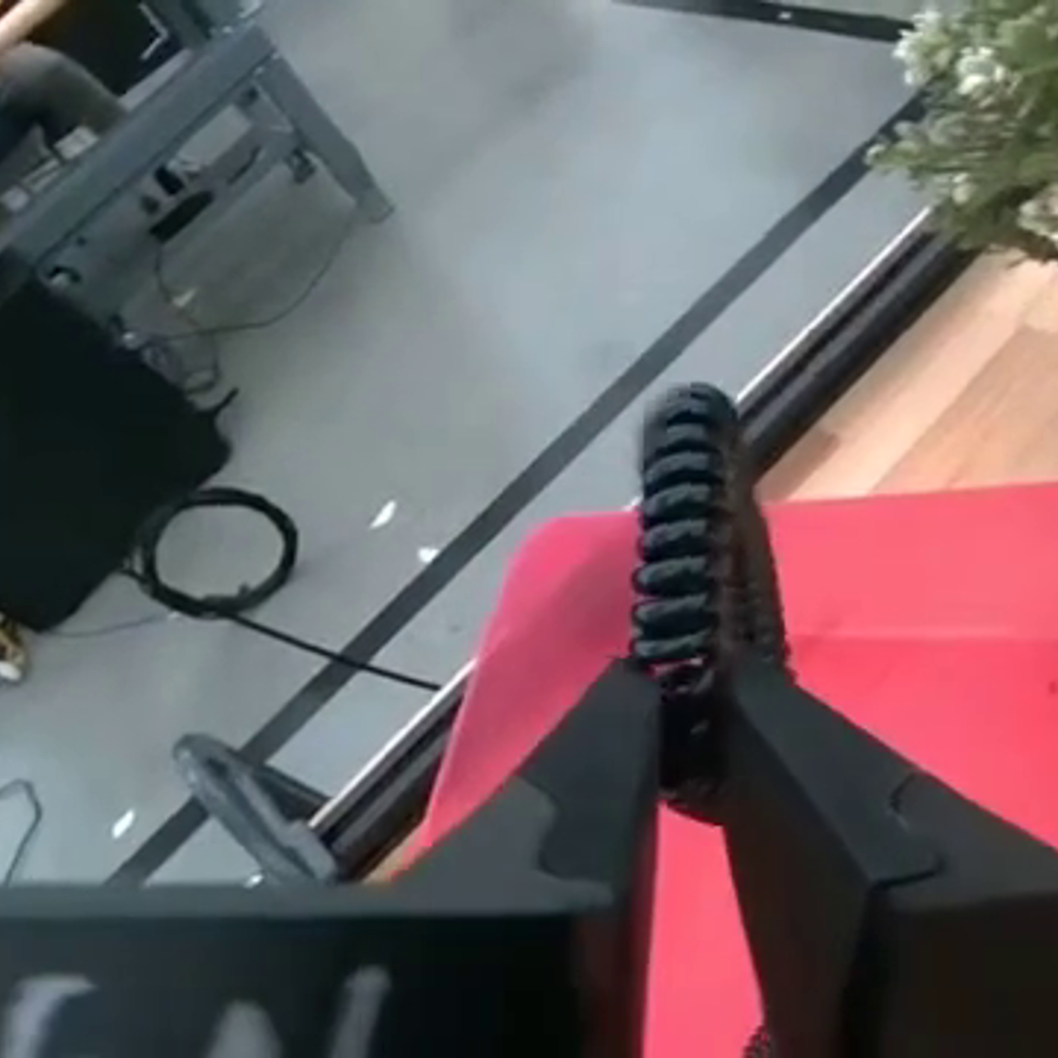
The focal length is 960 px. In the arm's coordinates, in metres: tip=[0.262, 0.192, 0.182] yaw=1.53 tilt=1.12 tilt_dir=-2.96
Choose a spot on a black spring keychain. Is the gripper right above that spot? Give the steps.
Black spring keychain: pixel (683, 574)
Going straight down, the gripper lands at: (692, 704)
Offset right in the picture ≈ 0.006 m
Offset up in the picture ≈ 0.005 m
Picture right, in the arm's axes = (cos(yaw), sin(yaw)) = (cos(1.53), sin(1.53)) = (0.041, 0.999)
Picture up, in the arm's axes = (-sin(yaw), cos(yaw)) = (-0.999, 0.041)
Move = offset right × picture right + offset up × picture up = 0.006 × (0.041, 0.999) + 0.005 × (-0.999, 0.041) = (-0.005, 0.006) m
New position = tip + move = (0.262, 0.192) + (-0.005, 0.006) = (0.257, 0.198) m
Length of the move = √((-0.005)² + 0.006²) = 0.008 m
Lined up (within 0.02 m)? 0.008 < 0.02, so yes
